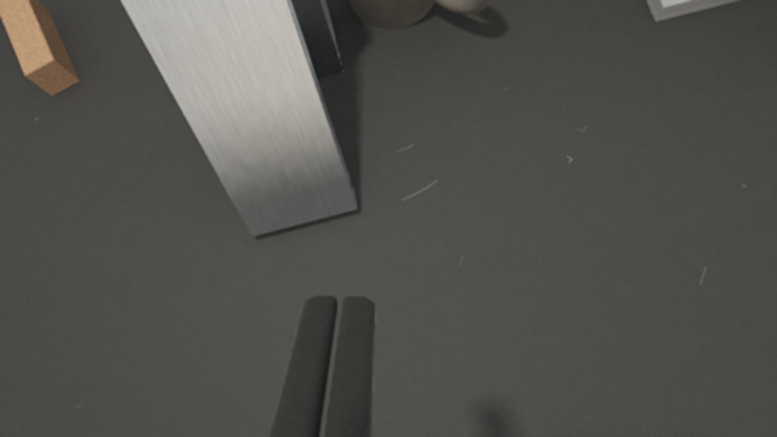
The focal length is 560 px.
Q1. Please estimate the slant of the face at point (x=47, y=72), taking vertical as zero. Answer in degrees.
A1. Around 1 deg

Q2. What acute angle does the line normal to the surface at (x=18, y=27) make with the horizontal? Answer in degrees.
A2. Around 90 deg

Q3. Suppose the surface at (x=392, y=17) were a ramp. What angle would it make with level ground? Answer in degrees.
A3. Around 82 deg

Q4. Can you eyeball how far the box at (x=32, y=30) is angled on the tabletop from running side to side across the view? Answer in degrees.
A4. Around 60 deg

